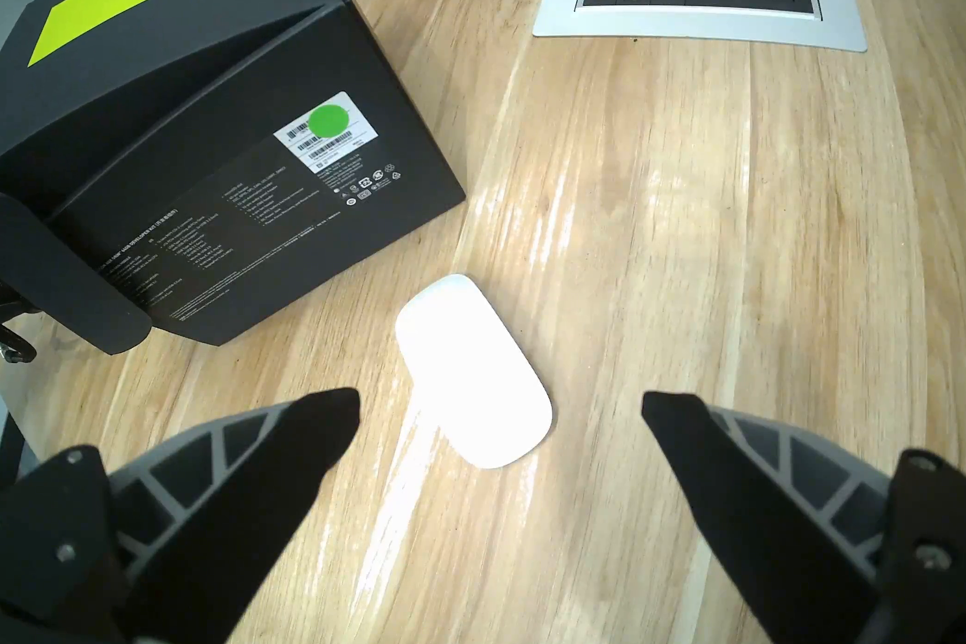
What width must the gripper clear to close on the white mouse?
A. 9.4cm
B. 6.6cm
B
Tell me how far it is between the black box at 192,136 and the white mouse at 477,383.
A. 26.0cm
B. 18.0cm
B
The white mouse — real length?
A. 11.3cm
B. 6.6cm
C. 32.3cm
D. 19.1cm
A
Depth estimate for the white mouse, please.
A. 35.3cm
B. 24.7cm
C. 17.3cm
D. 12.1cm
B
